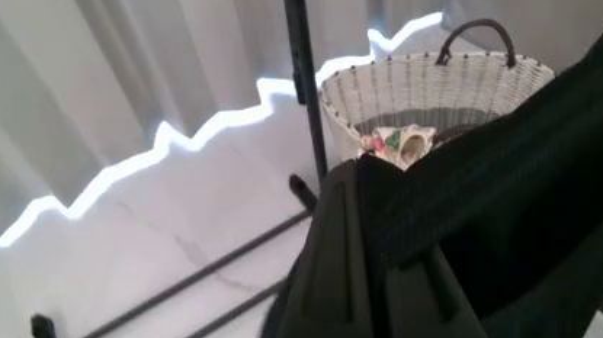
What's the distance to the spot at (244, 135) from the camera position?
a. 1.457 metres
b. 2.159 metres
a.
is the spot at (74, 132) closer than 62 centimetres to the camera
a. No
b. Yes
a.
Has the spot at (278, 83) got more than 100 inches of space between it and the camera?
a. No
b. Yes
a.
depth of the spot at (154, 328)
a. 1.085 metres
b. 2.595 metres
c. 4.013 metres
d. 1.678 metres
a.
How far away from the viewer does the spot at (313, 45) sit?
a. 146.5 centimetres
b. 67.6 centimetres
a.
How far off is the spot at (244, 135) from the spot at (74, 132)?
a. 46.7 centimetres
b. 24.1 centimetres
a.
